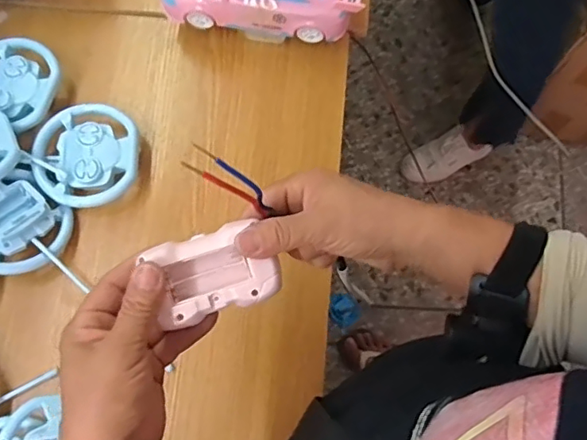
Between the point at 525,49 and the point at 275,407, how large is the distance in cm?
72.8

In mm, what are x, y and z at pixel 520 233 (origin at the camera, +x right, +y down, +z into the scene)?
(141, 9, 342)

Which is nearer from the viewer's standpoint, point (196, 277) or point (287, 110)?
point (196, 277)

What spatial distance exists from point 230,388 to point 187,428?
0.049 m

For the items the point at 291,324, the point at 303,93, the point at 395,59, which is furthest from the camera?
the point at 395,59

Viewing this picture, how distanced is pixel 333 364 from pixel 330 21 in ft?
2.702

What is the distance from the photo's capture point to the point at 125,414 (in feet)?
1.017

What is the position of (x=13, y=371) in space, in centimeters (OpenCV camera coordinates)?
(-25.5, 13.8, 52.9)

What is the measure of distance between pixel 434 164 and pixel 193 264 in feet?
3.120

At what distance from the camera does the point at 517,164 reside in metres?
1.238

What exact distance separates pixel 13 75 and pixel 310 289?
35.8cm

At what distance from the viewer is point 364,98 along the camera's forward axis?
1.295m

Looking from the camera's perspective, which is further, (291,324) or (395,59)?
(395,59)

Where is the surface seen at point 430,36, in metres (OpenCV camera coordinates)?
(0.322, -0.428, 1.303)

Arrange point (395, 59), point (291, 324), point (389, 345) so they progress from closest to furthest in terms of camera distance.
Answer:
point (291, 324), point (389, 345), point (395, 59)

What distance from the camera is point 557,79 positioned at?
1047 millimetres

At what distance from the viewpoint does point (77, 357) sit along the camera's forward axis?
0.330 metres

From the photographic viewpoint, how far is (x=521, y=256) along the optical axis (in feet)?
1.112

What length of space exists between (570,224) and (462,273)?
0.996 m

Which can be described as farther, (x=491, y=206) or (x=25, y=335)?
(x=491, y=206)

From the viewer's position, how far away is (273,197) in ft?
1.202

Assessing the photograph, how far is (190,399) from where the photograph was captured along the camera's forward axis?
504mm

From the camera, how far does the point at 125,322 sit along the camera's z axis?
12.79 inches
